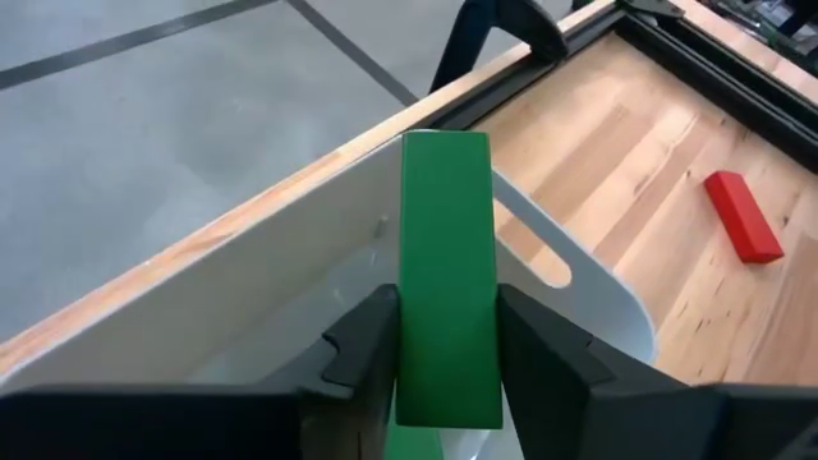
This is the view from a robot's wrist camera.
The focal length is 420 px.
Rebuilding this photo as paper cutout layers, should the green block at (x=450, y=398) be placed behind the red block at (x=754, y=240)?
No.
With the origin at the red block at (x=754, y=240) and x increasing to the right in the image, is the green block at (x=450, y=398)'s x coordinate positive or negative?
Negative.
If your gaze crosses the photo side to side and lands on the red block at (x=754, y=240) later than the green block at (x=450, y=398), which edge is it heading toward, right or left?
Right.
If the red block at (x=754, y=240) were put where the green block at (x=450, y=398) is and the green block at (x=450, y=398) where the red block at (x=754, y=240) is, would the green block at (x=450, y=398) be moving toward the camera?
No.
